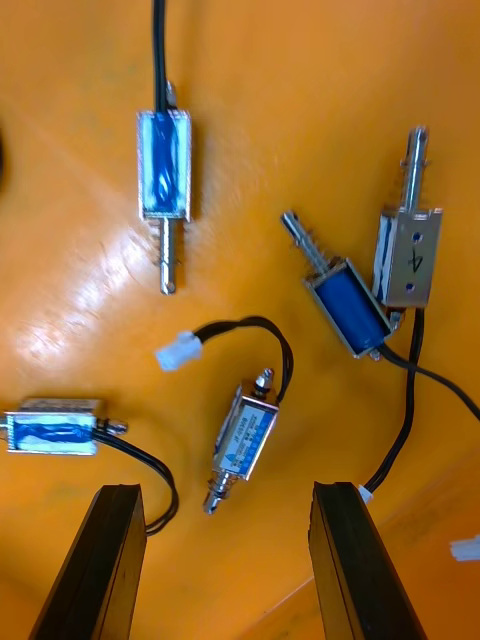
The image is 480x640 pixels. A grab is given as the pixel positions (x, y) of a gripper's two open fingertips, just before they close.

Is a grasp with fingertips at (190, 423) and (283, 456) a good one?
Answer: Yes

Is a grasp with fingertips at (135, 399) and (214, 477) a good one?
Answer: No

